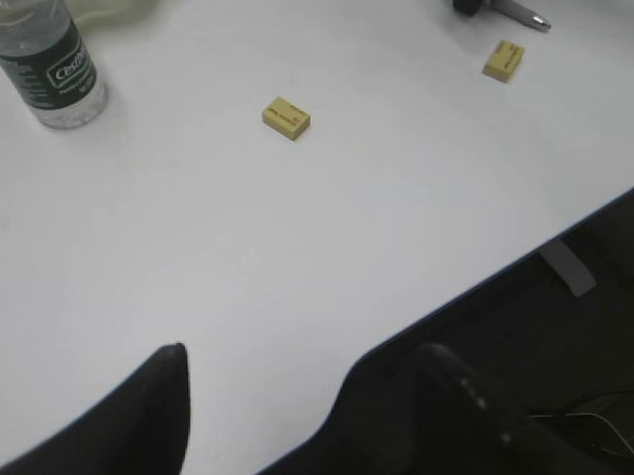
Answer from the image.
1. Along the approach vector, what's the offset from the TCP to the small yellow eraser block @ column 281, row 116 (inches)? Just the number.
12.2
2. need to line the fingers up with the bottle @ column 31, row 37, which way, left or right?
left
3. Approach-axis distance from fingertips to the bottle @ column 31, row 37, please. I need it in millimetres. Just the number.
262
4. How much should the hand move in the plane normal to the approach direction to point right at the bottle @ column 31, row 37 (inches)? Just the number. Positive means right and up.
(-6.5, 2.9)
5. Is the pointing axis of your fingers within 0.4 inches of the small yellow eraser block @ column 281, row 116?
nope
